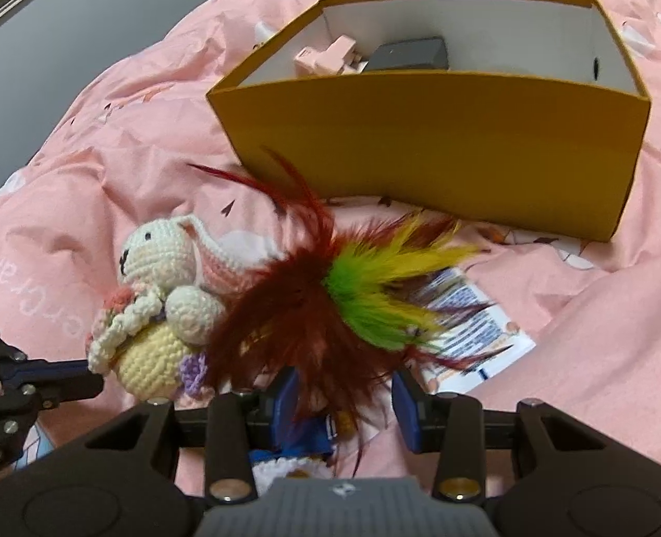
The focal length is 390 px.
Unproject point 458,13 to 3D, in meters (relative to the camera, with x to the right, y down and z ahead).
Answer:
(0.126, -0.261, 0.319)

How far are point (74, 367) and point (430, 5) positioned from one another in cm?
43.0

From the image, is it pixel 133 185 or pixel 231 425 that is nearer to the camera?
pixel 231 425

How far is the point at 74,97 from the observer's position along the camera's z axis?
3.639ft

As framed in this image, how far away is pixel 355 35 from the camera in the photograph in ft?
1.269

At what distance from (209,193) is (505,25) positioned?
328 millimetres

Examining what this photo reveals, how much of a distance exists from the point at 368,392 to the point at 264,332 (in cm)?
6.2

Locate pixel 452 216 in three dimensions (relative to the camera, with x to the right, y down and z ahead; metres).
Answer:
(0.088, -0.038, 0.271)

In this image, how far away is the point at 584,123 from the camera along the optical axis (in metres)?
0.168

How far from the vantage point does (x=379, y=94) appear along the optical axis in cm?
21.6

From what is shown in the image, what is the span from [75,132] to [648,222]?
70.3 centimetres

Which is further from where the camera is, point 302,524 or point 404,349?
point 404,349

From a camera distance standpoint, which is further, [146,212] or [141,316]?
[146,212]

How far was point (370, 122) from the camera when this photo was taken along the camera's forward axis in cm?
23.6

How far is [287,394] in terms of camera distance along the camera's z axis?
0.355 feet

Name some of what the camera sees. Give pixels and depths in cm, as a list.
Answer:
- printed paper packet (473, 340): 18.9 cm
- dark box (410, 53): 34.0 cm
- yellow box (436, 136): 22.4 cm
- pink duvet (639, 350): 12.0 cm

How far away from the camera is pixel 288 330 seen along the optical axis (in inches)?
7.45

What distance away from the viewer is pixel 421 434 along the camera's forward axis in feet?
0.294
